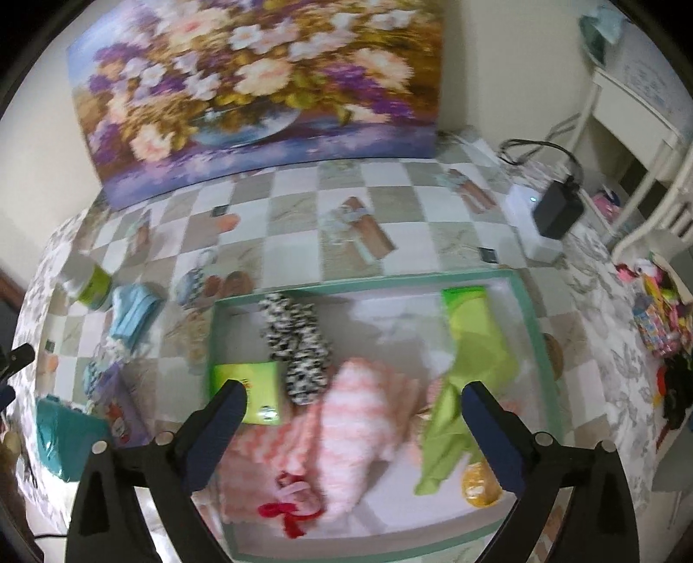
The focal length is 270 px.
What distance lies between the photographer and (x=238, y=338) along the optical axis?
23.5 centimetres

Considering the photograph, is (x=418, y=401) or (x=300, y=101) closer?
(x=418, y=401)

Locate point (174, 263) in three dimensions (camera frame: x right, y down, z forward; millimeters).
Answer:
(-224, -52, 280)

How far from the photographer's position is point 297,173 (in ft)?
1.13

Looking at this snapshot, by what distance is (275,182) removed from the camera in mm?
336

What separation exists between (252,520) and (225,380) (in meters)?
0.13

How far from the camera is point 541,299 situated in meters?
0.26

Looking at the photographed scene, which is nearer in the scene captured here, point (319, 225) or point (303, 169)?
point (319, 225)

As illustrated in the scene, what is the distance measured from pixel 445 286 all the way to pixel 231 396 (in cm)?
20.4

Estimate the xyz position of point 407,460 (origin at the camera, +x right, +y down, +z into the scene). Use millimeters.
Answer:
(47, 128, 190)

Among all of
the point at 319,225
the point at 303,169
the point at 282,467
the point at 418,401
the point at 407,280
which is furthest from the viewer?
the point at 303,169

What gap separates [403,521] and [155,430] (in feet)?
0.82

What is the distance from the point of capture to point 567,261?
284 mm

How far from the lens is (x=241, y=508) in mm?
157

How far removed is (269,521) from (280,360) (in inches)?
5.75

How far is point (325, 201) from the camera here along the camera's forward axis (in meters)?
0.31

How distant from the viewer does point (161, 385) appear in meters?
0.22

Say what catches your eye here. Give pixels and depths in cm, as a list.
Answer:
- tray [534,329]: 21.3 cm
- pink towel [363,416]: 16.3 cm
